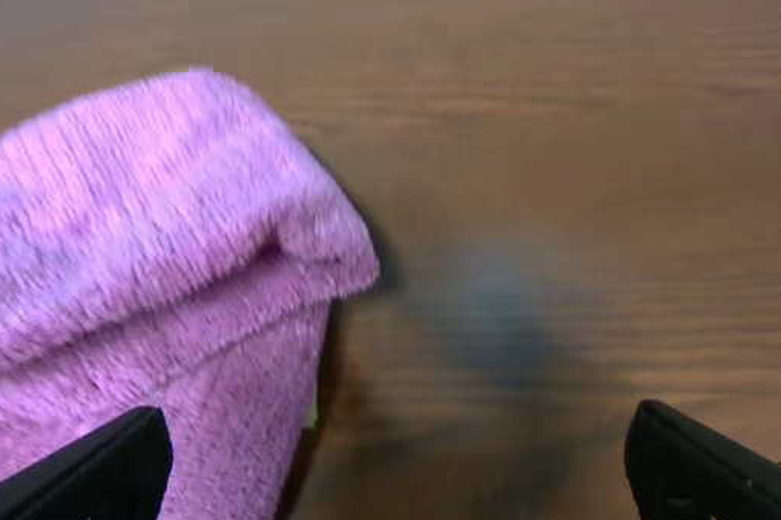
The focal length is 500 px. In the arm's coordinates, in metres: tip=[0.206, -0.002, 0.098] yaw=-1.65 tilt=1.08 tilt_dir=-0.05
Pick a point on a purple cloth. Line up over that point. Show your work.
Purple cloth: at (131, 250)
Going straight down, the gripper lands at: (402, 512)
Error right in the picture ~ -0.087 m
Error up in the picture ~ 0.066 m
Picture right, in the arm's axes = (cos(yaw), sin(yaw)) = (cos(-1.65), sin(-1.65)) = (-0.079, -0.997)
Picture up, in the arm's axes = (-sin(yaw), cos(yaw)) = (0.997, -0.079)
Move = error right * picture right + error up * picture up = -0.087 * (-0.079, -0.997) + 0.066 * (0.997, -0.079) = (0.073, 0.082) m
New position = tip + move = (0.206, -0.002) + (0.073, 0.082) = (0.279, 0.080) m
Distance to move = sqrt(0.073**2 + 0.082**2) = 0.110 m
Lined up before the move (within 0.02 m)? 0.110 >= 0.02, so no
